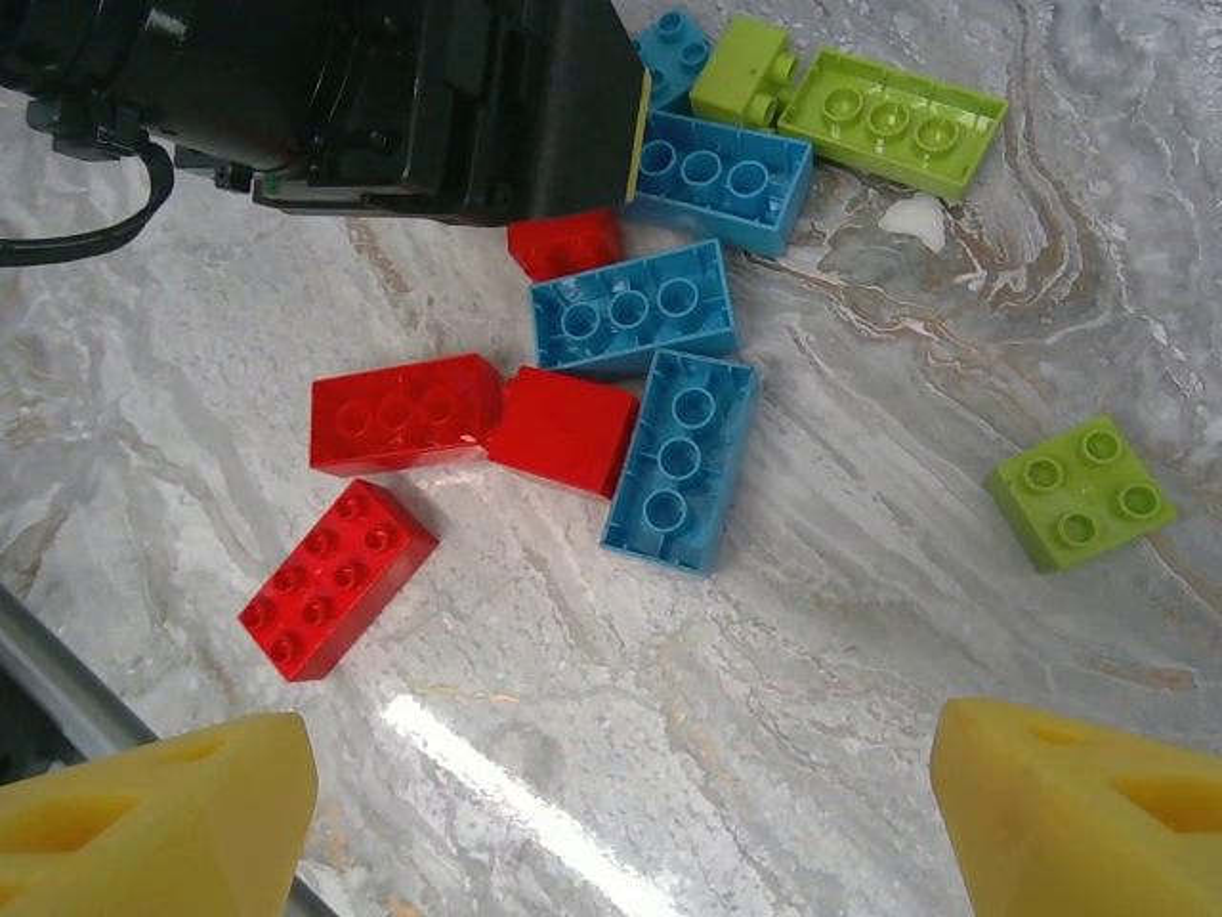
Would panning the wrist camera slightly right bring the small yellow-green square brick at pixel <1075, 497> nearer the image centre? Yes
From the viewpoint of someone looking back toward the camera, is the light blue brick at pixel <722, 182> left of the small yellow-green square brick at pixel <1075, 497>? No
